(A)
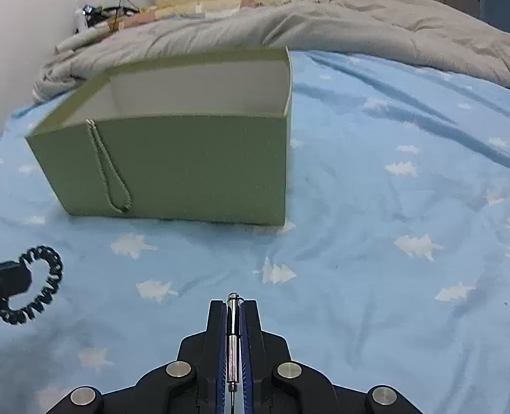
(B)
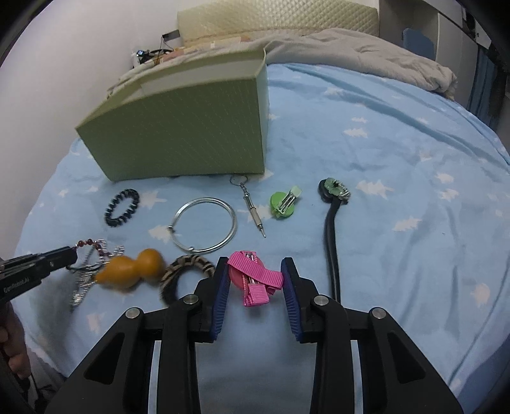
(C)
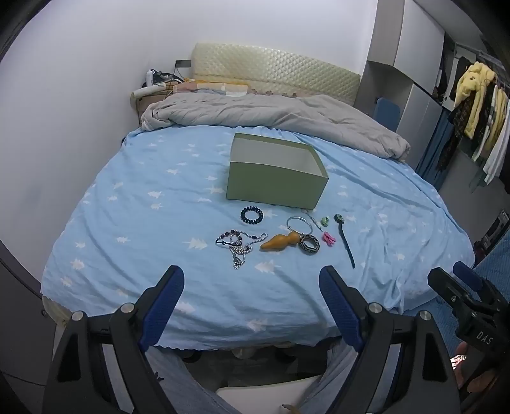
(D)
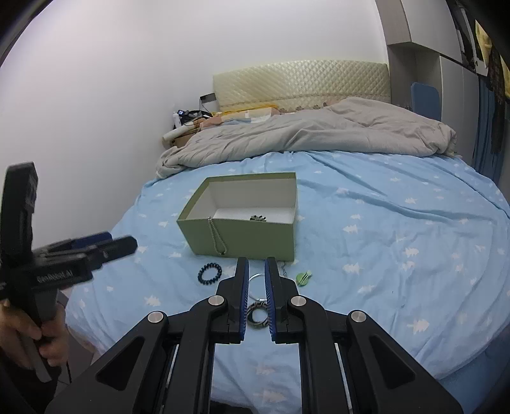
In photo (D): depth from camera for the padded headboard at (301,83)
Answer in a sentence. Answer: Judging by eye, the padded headboard at (301,83) is 149.2 cm from the camera.
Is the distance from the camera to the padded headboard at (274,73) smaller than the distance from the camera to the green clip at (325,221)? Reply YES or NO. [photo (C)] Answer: NO
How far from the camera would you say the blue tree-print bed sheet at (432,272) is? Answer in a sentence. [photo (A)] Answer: Judging by eye, the blue tree-print bed sheet at (432,272) is 21.9 cm from the camera.
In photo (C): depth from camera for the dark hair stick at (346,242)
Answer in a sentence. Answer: The camera's distance to the dark hair stick at (346,242) comes out to 43.8 cm.
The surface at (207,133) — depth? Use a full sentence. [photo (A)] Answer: The camera's distance to the surface at (207,133) comes out to 21.6 cm.
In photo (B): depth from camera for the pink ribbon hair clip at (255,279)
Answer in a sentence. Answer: Looking through the camera, the pink ribbon hair clip at (255,279) is about 10.1 cm away.
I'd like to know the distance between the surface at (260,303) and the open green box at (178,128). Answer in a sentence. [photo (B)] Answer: The straight-line distance between the surface at (260,303) and the open green box at (178,128) is 17.0 cm.
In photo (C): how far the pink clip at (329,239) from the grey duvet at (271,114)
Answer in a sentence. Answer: The pink clip at (329,239) and the grey duvet at (271,114) sit about 71.6 cm from each other.
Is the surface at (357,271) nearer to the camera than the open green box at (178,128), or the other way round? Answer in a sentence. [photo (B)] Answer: Of the open green box at (178,128) and the surface at (357,271), the camera is closer to the surface at (357,271).
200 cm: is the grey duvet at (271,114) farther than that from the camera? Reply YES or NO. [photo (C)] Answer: NO
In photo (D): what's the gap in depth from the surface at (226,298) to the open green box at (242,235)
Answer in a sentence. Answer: With the surface at (226,298) set to zero depth, the open green box at (242,235) sits at 29.5 cm.
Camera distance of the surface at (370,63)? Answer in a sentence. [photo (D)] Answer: Looking through the camera, the surface at (370,63) is about 120.0 cm away.
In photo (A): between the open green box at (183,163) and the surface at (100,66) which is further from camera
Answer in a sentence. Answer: Between the surface at (100,66) and the open green box at (183,163), the one that lies farther from the camera is the surface at (100,66).
